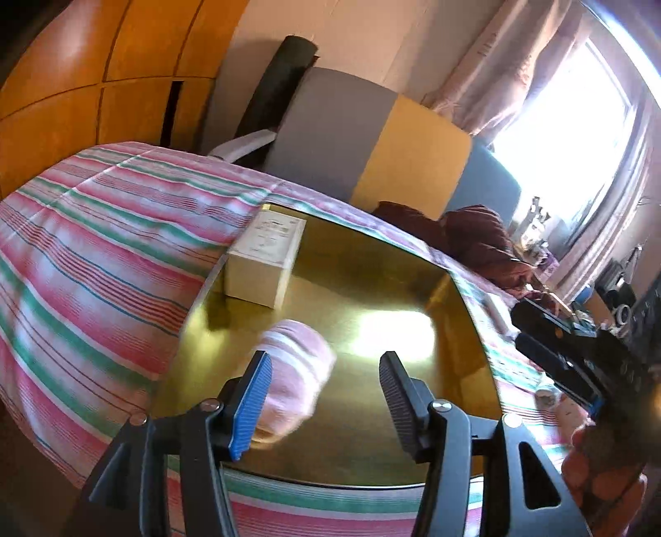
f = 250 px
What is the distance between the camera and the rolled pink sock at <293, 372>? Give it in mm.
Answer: 151 millimeters
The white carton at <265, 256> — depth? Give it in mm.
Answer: 204 millimeters
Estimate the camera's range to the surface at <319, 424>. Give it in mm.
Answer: 175 millimeters
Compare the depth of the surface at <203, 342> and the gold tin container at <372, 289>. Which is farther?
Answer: The gold tin container at <372, 289>
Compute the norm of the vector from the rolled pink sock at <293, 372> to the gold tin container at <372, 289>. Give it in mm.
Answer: 193 millimeters
